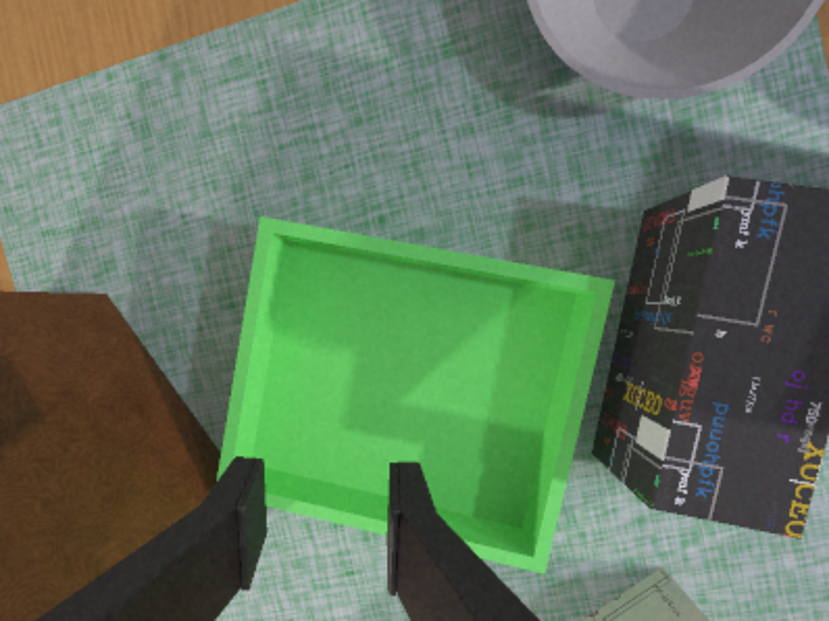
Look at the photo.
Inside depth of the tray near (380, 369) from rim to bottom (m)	0.030 metres
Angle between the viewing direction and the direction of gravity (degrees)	2°
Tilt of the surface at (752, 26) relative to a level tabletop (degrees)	43°
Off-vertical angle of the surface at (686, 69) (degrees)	47°
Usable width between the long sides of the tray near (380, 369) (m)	0.122 metres
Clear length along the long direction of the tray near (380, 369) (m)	0.147 metres
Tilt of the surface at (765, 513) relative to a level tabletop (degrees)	0°
